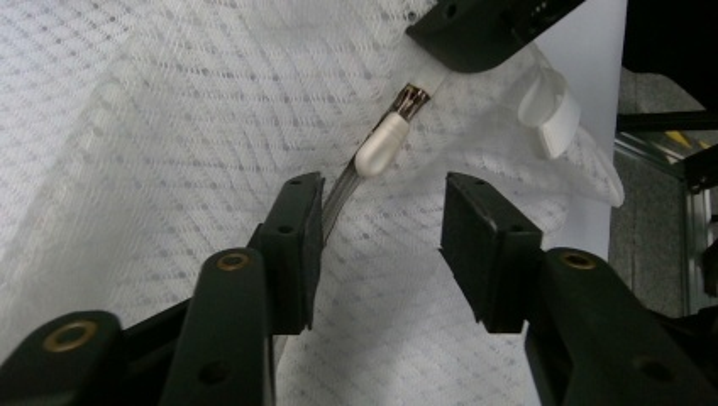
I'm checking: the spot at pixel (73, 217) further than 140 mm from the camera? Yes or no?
no
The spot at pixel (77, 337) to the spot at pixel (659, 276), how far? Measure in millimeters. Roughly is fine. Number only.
1206
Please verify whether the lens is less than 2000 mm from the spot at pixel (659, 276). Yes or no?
yes
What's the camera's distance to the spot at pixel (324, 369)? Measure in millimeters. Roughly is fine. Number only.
118
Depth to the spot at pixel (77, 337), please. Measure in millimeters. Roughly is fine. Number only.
54
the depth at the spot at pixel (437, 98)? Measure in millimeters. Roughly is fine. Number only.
130
